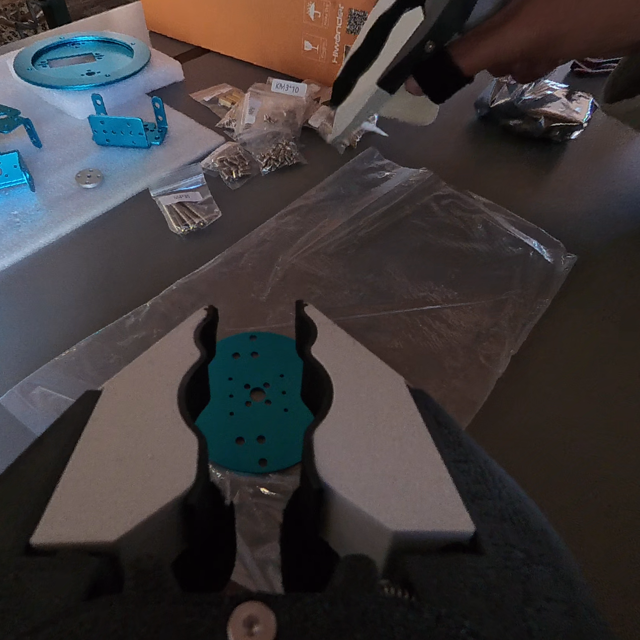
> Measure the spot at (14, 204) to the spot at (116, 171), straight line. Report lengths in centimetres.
7.6 centimeters
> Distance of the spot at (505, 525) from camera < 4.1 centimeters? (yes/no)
no
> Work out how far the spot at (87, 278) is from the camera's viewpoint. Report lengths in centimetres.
23.7 centimeters
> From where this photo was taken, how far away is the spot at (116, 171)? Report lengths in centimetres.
29.6 centimeters
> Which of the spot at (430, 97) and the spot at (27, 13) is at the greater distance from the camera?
the spot at (27, 13)
